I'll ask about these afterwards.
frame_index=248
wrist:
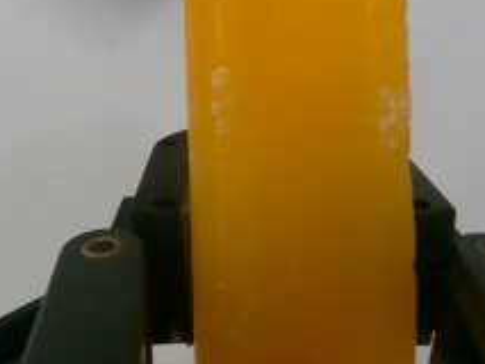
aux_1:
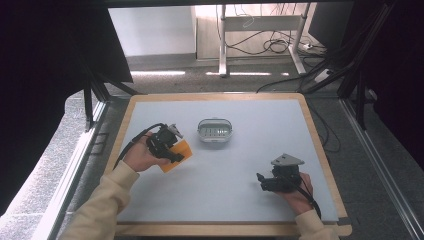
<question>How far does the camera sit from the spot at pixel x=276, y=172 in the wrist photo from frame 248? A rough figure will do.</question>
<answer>3 inches</answer>
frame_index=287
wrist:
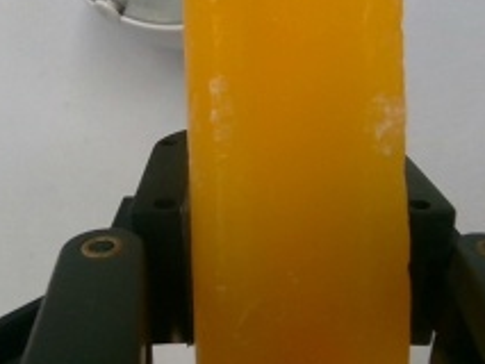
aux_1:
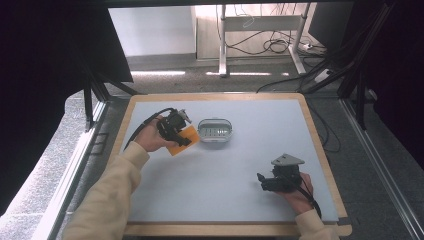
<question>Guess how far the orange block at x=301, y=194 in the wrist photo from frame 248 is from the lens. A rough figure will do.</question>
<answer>3 inches</answer>
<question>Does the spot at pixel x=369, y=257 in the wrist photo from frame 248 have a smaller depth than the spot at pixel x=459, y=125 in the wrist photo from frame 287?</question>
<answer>yes</answer>
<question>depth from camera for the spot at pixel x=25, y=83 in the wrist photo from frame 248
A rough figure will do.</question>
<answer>8 inches</answer>
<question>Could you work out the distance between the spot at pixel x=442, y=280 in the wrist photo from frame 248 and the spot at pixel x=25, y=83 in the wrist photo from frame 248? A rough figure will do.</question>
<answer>7 inches</answer>
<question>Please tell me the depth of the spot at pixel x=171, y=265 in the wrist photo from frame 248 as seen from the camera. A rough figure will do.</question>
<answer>3 inches</answer>
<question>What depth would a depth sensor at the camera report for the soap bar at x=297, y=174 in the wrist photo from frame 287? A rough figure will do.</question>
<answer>3 inches</answer>
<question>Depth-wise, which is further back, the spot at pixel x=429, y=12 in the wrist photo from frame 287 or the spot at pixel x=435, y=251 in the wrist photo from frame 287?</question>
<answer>the spot at pixel x=429, y=12 in the wrist photo from frame 287</answer>
